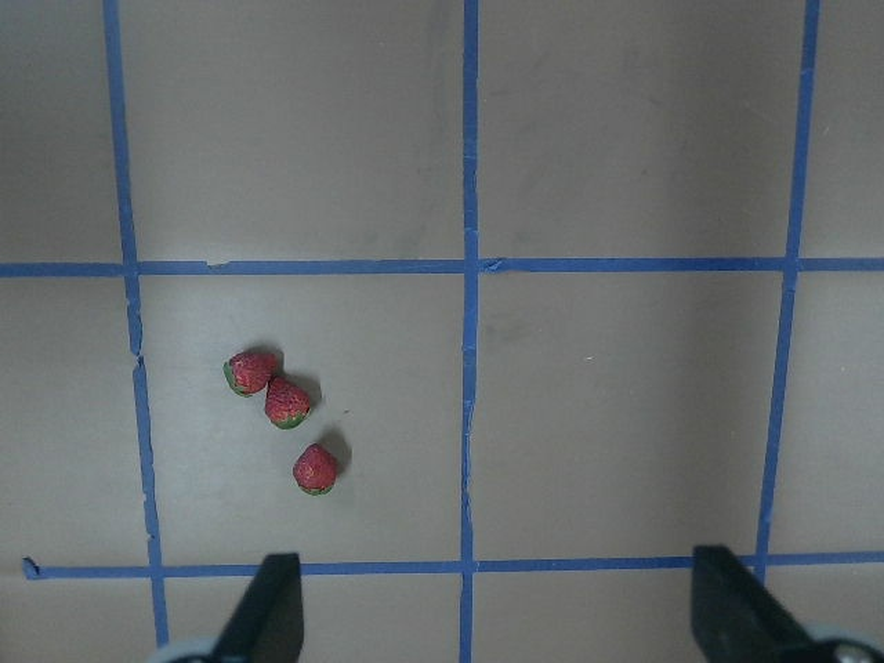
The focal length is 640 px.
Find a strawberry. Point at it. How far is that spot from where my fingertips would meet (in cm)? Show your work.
Where the fingertips would meet: pixel (492, 564), depth ≈ 16.0 cm
Strawberry: pixel (314, 470), depth ≈ 46.0 cm
Forward = object depth − fingertip depth = 46.0 − 16.0 = 30.0 cm
Right of the fingertips ≈ -10.5 cm
Down from the fingertips ≈ 4.0 cm
Total distance = √(forward² + right² + down²) = √(30.0² + (-10.5)² + 4.0²) = 32.0 cm
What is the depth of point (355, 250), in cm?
46.1
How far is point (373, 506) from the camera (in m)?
0.50
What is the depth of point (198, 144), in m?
0.45
